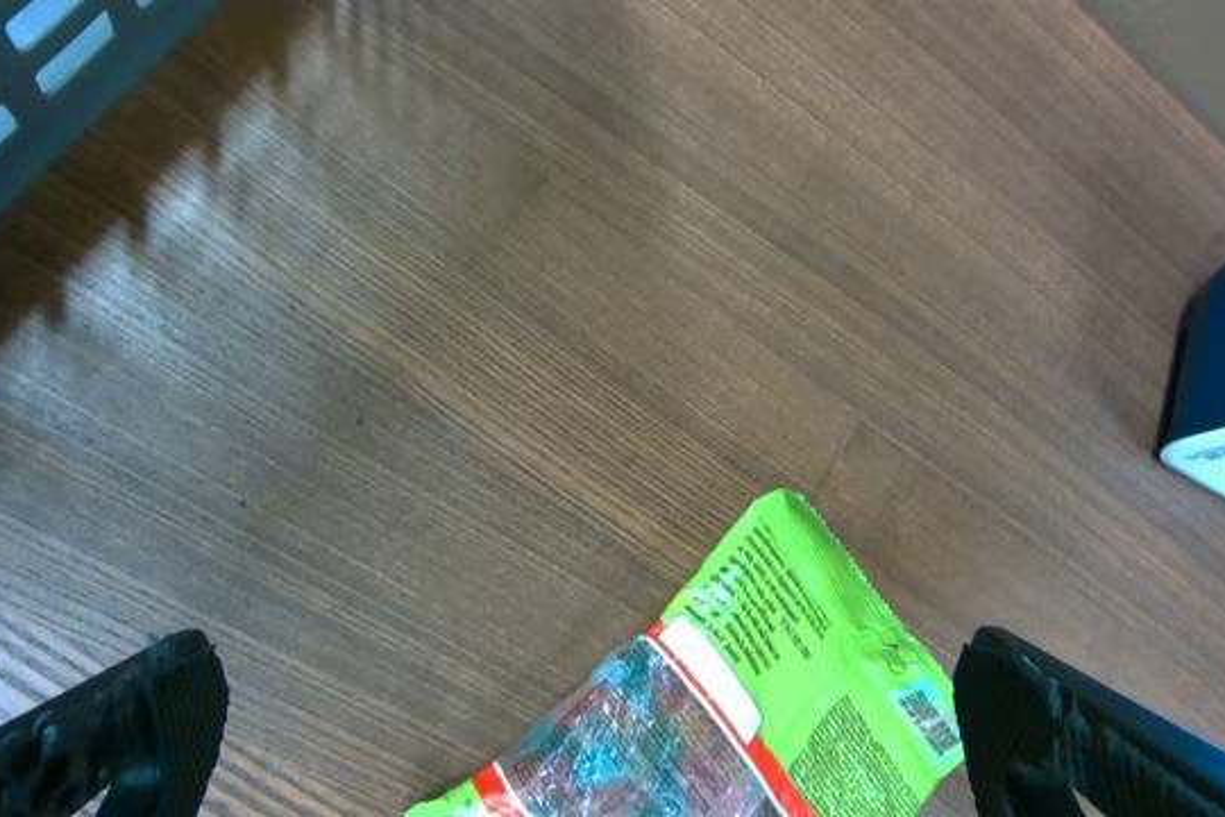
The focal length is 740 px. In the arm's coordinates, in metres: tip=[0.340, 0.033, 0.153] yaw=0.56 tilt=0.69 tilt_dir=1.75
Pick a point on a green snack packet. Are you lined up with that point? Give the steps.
Green snack packet: pixel (765, 711)
Going straight down, the gripper lands at: (446, 590)
Gap right in the picture ≈ 0.110 m
Gap up in the picture ≈ -0.041 m
Picture right, in the arm's axes = (cos(yaw), sin(yaw)) = (cos(0.56), sin(0.56)) = (0.847, 0.531)
Picture up, in the arm's axes = (-sin(yaw), cos(yaw)) = (-0.531, 0.847)
Move = gap right × picture right + gap up × picture up = 0.110 × (0.847, 0.531) + (-0.041) × (-0.531, 0.847) = (0.115, 0.024) m
New position = tip + move = (0.340, 0.033) + (0.115, 0.024) = (0.455, 0.057) m
Distance to move = √(0.115² + 0.024²) = 0.117 m
Lined up (within 0.02 m)? 0.117 ≥ 0.02, so no
